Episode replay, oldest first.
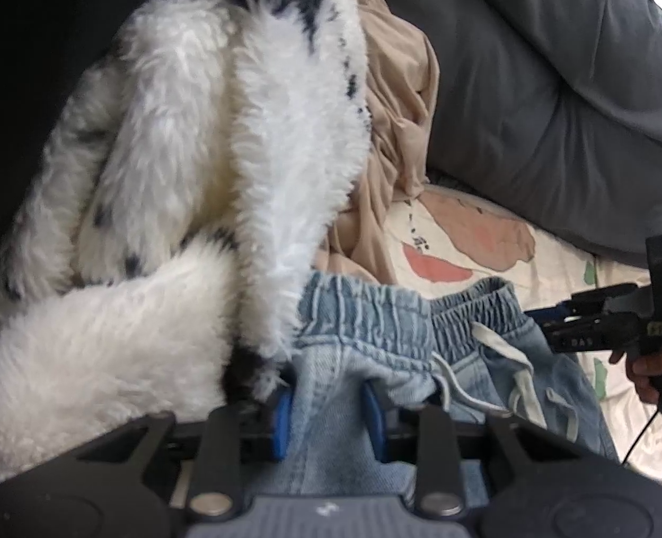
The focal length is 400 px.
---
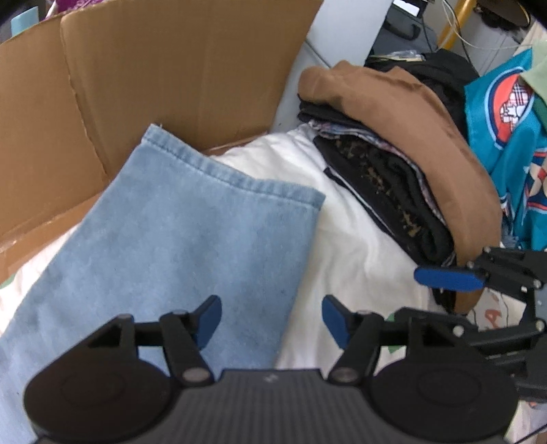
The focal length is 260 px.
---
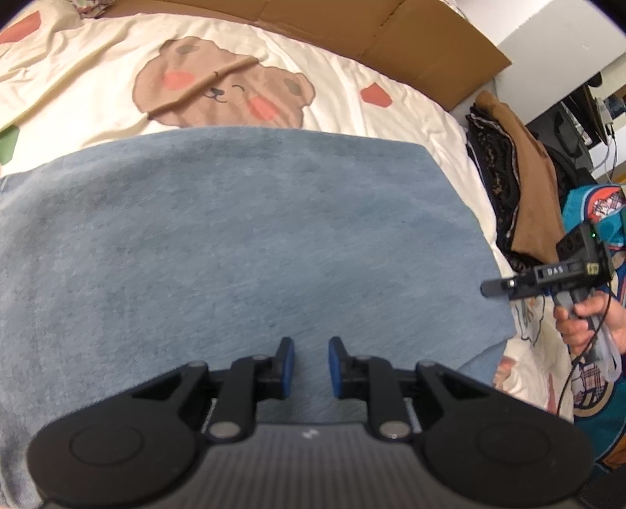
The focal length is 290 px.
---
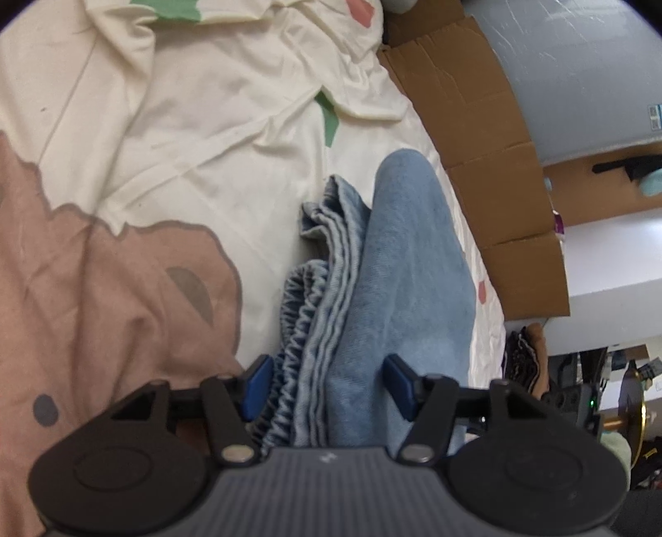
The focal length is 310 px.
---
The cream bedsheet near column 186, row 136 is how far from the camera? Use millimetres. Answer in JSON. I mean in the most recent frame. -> {"estimate_mm": 132}
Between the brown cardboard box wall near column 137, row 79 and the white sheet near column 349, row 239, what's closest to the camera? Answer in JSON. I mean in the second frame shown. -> {"estimate": "brown cardboard box wall"}
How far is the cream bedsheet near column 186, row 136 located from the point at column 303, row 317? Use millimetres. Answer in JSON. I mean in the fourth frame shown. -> {"estimate_mm": 113}
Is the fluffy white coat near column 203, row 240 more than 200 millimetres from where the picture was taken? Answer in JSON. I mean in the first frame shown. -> {"estimate": false}
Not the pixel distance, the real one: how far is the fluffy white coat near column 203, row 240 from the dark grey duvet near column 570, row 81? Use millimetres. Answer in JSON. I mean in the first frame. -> {"estimate_mm": 459}
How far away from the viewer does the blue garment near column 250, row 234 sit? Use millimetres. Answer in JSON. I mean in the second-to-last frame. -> {"estimate_mm": 186}
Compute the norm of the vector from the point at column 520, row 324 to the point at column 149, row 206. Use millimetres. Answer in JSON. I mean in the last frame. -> {"estimate_mm": 883}
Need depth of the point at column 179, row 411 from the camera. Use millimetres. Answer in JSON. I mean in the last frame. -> {"estimate_mm": 89}
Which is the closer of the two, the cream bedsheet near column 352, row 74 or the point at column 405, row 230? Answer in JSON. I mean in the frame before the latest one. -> {"estimate": "point at column 405, row 230"}
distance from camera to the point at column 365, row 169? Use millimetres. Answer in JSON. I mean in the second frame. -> {"estimate_mm": 275}
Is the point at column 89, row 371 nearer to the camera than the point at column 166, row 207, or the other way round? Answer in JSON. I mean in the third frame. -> {"estimate": "point at column 89, row 371"}
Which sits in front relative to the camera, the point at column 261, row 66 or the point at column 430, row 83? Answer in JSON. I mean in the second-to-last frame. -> {"estimate": "point at column 261, row 66"}
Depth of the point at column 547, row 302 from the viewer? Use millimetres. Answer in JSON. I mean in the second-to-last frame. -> {"estimate_mm": 408}
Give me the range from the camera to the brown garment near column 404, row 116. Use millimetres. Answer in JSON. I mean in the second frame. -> {"estimate_mm": 202}
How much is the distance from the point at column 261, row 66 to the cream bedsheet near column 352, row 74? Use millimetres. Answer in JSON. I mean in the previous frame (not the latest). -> {"estimate_mm": 166}
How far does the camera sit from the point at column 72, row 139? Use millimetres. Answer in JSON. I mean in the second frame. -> {"estimate_mm": 171}
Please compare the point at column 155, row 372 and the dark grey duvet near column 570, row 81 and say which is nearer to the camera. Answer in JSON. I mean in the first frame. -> {"estimate": "point at column 155, row 372"}
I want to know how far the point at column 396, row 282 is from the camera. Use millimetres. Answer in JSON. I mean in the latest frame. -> {"estimate_mm": 148}
